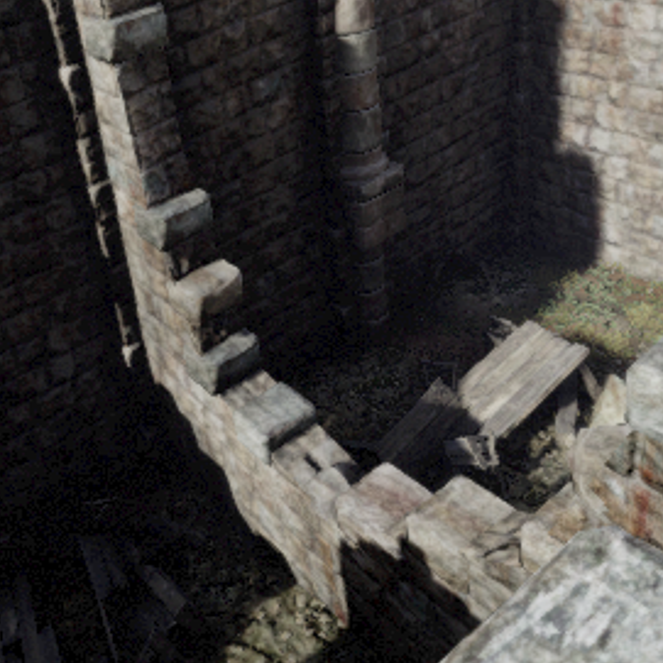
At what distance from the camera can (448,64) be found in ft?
47.1

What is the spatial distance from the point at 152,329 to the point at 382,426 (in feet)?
14.1

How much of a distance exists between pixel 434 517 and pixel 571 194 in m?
10.2

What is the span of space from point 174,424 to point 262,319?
257cm

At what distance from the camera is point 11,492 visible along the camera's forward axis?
37.8 ft

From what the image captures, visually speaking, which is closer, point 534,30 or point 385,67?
point 385,67

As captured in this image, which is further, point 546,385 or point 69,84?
point 546,385

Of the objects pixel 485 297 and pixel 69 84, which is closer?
pixel 69 84

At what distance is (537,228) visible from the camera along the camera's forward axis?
57.6ft

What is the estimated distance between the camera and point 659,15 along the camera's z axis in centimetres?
1341

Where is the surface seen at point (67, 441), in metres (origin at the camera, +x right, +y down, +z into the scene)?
(-4.06, 1.66, 11.86)

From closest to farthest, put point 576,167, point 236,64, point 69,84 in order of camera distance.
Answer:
point 69,84 → point 236,64 → point 576,167

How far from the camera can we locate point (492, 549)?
7.58 meters

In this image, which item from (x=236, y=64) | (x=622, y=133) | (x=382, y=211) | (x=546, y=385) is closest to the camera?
(x=236, y=64)

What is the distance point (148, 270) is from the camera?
10415mm

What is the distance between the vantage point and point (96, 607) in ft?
34.8

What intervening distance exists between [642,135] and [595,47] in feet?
5.77

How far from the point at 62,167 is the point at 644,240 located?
11062mm

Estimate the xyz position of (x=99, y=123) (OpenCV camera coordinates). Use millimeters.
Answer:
(-3025, -2702, 9609)

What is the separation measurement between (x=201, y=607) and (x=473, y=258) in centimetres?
954

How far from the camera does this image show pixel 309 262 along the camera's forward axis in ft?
45.9

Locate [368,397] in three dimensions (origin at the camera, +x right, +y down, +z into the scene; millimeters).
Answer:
(521, 1038, 14101)

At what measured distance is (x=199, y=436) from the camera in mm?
11546
